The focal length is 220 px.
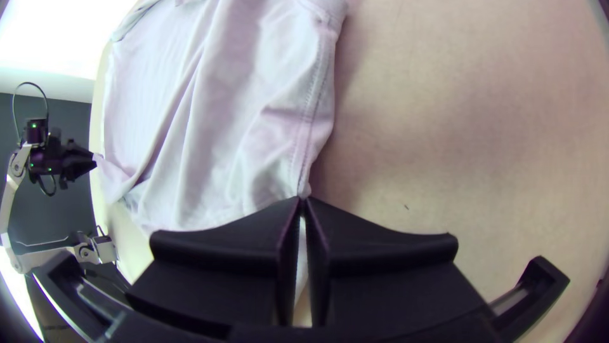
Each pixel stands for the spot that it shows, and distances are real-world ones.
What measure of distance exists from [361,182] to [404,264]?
92mm

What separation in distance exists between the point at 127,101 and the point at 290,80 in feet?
1.089

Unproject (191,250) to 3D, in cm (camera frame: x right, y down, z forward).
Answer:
(-2.3, 2.1, 3.6)

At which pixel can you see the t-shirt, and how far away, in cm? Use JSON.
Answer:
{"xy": [221, 120], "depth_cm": 15.5}

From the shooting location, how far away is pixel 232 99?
0.153m

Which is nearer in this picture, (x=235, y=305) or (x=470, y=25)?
(x=235, y=305)

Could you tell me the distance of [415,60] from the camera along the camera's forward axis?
11.5 centimetres

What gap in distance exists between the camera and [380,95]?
124 mm

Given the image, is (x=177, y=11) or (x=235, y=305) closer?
(x=235, y=305)

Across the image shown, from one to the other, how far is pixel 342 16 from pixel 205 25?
14.8 centimetres

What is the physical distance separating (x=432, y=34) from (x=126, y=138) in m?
0.415

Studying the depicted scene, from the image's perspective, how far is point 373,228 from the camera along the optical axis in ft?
0.191

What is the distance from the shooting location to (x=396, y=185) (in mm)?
119

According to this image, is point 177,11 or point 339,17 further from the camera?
point 177,11

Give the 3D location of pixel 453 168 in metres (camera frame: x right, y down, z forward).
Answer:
(0.087, 0.014, 0.105)

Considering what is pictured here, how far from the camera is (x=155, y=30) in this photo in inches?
9.84

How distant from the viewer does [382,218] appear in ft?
0.399

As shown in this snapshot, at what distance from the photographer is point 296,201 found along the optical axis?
94 mm
